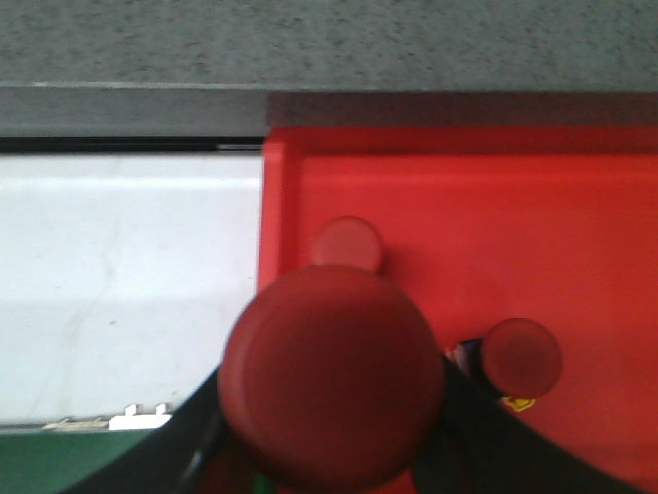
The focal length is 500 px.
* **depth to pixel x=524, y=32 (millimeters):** 288
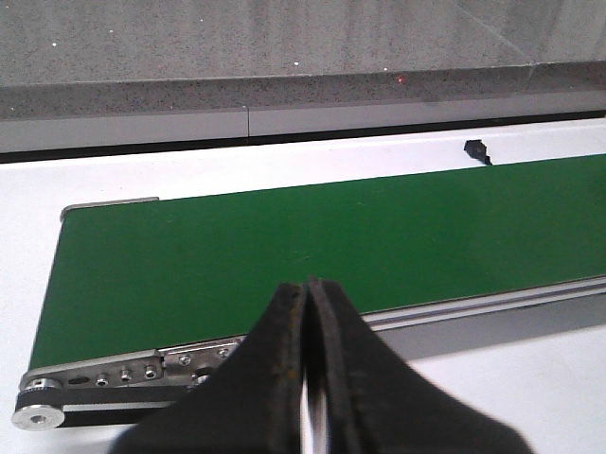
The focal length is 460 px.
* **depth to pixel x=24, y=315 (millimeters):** 390
